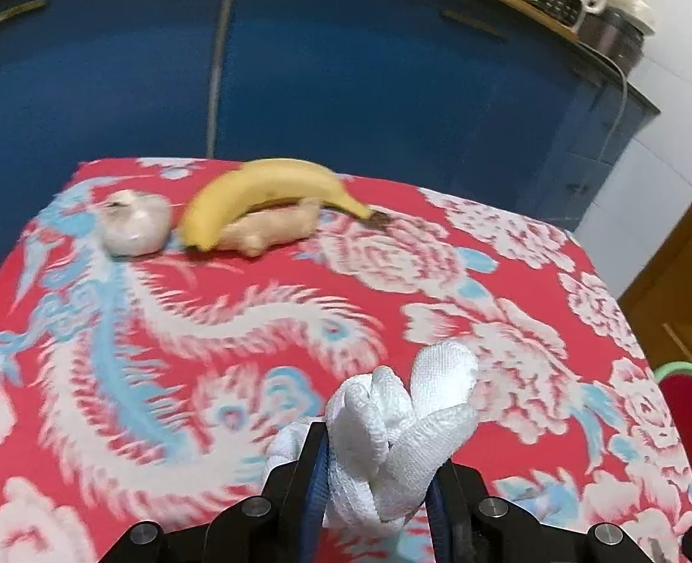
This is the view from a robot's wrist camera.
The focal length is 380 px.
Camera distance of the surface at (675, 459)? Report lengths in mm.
195 mm
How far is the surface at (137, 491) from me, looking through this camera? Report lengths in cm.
13.5 cm
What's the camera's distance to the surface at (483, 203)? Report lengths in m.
0.844 m
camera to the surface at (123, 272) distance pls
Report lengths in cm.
22.7 cm
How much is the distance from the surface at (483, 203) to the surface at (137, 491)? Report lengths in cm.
86.9 cm
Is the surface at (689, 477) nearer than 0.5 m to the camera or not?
yes
